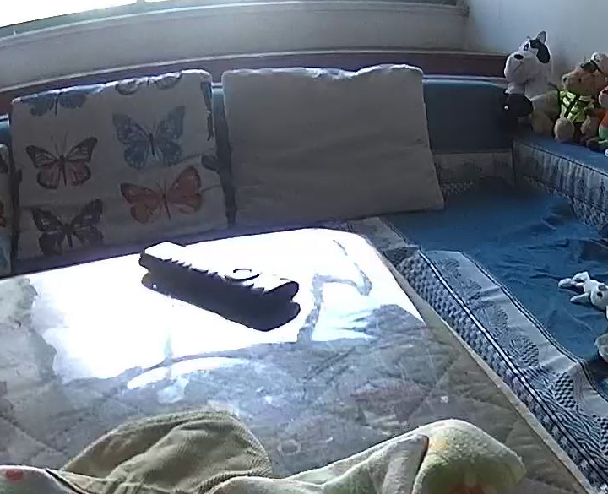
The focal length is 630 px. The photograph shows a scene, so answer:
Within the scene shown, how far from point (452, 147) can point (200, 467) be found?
5.977 feet

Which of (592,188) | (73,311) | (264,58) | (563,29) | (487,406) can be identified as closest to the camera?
(487,406)

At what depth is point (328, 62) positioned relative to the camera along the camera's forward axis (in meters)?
2.27

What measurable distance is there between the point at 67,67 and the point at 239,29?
0.71 metres

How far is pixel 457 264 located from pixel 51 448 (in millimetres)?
1149

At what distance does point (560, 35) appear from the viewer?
195.7 cm

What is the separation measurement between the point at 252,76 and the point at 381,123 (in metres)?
0.40

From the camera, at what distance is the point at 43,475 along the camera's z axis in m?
0.23

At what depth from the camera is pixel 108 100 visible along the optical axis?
1688 mm

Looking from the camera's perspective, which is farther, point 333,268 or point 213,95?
point 213,95

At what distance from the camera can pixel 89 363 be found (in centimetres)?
39.7

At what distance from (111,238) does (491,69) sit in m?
1.51

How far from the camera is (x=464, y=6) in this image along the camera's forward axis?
2643mm

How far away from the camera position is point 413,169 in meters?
1.82

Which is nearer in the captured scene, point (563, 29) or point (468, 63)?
point (563, 29)

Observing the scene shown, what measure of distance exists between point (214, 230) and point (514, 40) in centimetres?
138.7

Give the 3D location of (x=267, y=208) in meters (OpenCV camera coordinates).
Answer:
(-0.105, -0.111, 1.776)

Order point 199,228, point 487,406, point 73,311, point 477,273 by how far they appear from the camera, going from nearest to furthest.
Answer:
point 487,406 → point 73,311 → point 477,273 → point 199,228

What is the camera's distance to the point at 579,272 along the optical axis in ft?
4.12

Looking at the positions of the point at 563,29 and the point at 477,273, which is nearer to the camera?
the point at 477,273

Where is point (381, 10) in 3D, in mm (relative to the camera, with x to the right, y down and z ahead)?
(297, -1044, 2589)

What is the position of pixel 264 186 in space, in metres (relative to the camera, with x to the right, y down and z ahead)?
(-0.114, -0.175, 1.784)

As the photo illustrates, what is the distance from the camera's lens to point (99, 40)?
93.26 inches
